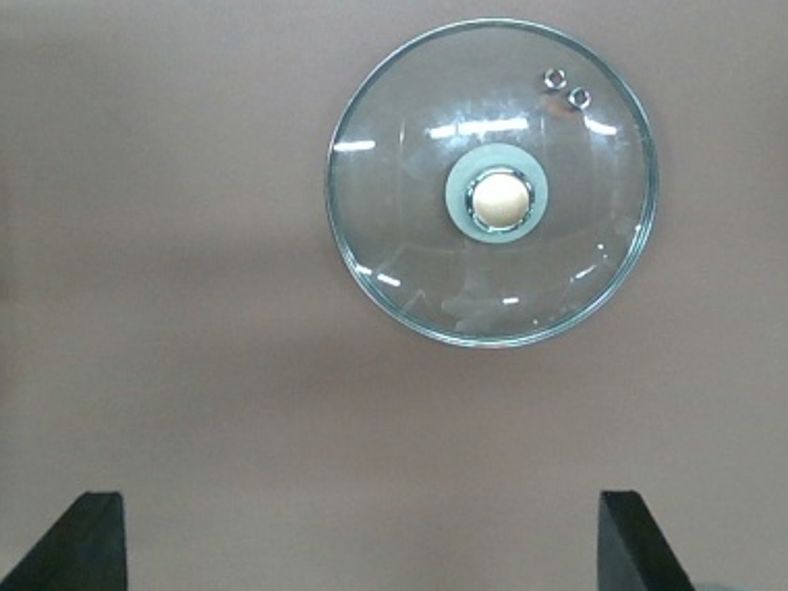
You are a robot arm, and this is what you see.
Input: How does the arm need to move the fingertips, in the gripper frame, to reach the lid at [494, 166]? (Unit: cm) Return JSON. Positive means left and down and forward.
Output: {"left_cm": -6.3, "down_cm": -5.5, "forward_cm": 38.8}
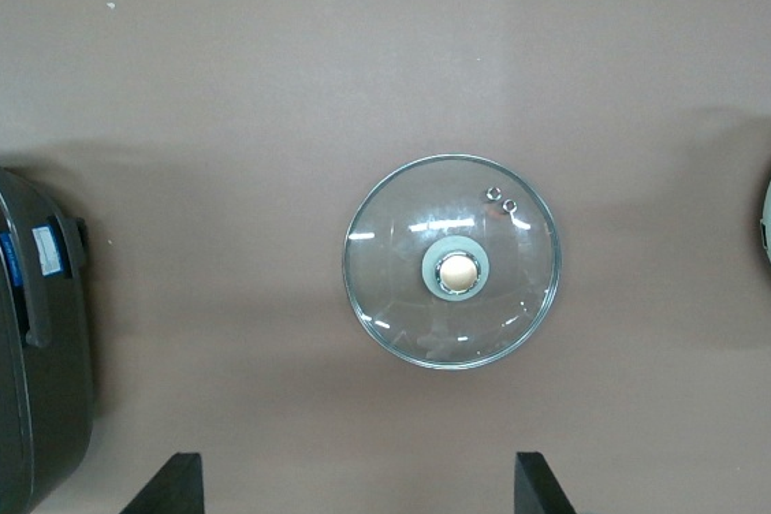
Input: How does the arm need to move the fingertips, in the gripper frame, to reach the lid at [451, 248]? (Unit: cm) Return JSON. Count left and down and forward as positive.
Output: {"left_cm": -7.0, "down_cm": -4.5, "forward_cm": 39.5}
